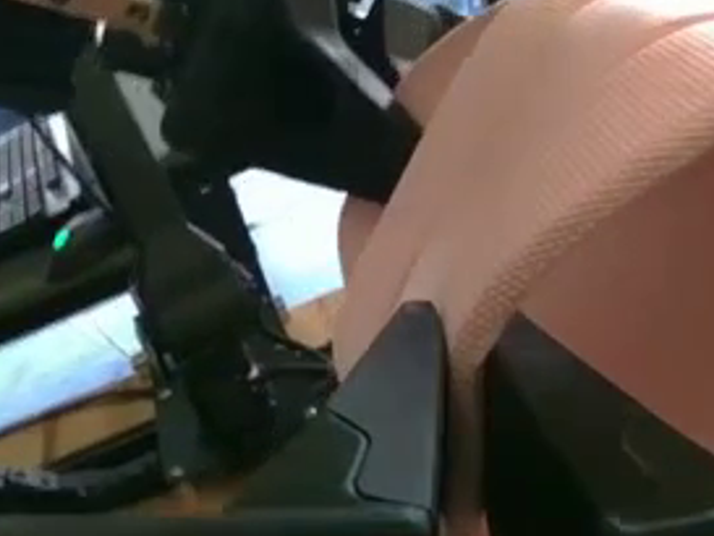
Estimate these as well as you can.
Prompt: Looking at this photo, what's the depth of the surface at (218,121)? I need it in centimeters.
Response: Roughly 21.9 centimeters

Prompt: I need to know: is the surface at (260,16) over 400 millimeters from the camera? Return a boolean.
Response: False

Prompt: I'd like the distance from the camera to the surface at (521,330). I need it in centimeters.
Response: Roughly 9.5 centimeters

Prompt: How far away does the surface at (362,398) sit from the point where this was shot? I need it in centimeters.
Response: Roughly 7.8 centimeters

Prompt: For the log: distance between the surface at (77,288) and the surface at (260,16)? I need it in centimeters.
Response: Roughly 79.0 centimeters

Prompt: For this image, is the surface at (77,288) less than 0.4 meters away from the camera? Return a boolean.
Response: False

